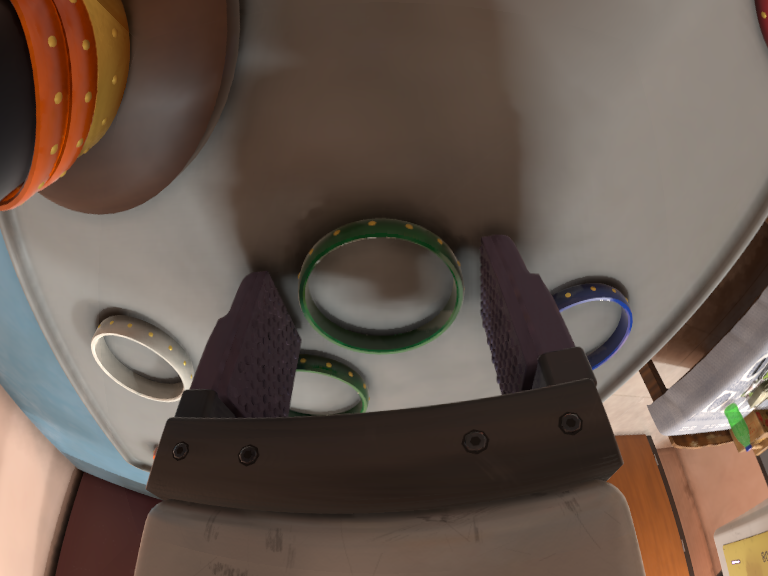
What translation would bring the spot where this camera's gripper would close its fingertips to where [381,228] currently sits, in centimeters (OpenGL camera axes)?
(0.1, 2.0, 2.2)

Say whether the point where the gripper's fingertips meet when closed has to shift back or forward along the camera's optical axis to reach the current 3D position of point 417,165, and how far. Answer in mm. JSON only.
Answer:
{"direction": "back", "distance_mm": 28}

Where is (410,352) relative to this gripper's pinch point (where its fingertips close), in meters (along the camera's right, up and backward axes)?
(0.013, -0.027, -0.029)

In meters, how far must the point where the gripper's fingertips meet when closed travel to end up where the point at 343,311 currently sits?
0.020

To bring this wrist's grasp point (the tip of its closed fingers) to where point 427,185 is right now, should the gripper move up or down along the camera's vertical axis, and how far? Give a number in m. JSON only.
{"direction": "up", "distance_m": 0.034}

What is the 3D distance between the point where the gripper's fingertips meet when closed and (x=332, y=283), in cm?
1.8

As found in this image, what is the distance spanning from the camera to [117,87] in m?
0.061

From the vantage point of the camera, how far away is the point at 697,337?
1437 millimetres

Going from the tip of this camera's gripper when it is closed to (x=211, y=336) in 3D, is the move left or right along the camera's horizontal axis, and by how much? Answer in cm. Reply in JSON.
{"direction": "left", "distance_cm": 5.1}

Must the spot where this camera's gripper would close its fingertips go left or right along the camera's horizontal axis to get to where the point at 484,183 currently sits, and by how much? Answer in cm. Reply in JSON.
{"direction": "right", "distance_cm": 3.3}

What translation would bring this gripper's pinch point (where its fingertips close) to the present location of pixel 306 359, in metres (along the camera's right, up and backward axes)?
(-0.033, -0.030, -0.026)

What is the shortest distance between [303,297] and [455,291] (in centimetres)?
5.4

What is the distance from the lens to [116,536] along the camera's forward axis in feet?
1.181

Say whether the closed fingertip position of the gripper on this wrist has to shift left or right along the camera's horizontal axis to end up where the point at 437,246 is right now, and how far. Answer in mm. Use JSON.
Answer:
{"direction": "right", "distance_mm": 18}

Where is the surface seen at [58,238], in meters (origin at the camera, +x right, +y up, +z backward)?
(-0.144, 0.022, -0.114)

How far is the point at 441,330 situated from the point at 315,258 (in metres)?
0.056

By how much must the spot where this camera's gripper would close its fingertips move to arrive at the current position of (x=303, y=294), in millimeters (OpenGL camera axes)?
(-27, 0, 6)

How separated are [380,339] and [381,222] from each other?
0.057m

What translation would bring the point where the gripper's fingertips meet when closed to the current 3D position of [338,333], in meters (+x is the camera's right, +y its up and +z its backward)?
(-0.017, -0.016, -0.013)

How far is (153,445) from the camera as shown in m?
0.251
